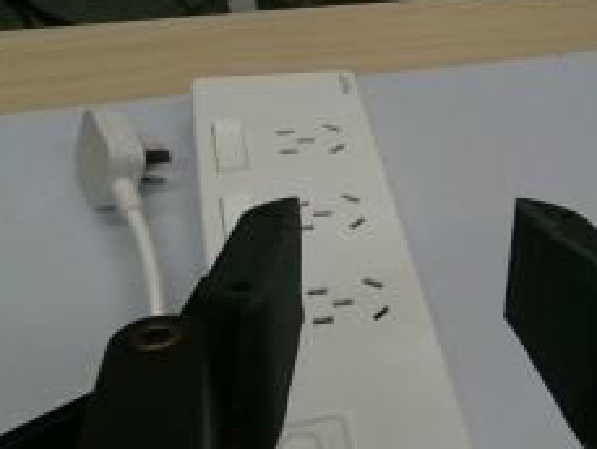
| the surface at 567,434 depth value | 215 millimetres |
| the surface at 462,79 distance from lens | 339 millimetres |
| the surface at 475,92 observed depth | 332 millimetres |
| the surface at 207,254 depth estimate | 237 millimetres |
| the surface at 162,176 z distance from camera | 289 millimetres |
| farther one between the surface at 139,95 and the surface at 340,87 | The surface at 139,95 |
